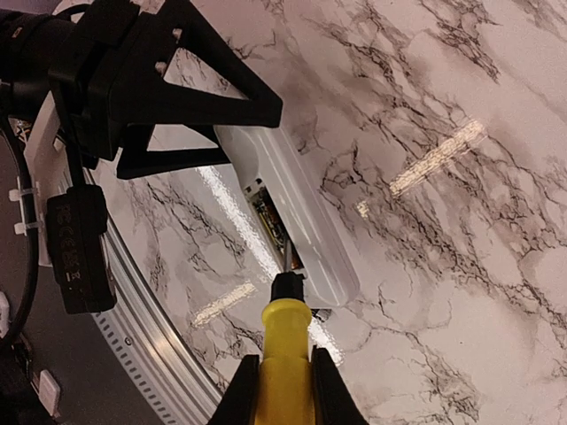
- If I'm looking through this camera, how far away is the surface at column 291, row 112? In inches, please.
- 9.6 in
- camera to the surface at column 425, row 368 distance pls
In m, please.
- 0.219 m
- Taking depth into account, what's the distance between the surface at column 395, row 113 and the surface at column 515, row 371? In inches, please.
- 10.0 in
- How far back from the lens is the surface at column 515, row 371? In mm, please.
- 191 mm
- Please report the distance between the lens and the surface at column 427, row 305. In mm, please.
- 218 mm
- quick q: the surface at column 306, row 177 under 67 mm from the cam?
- no
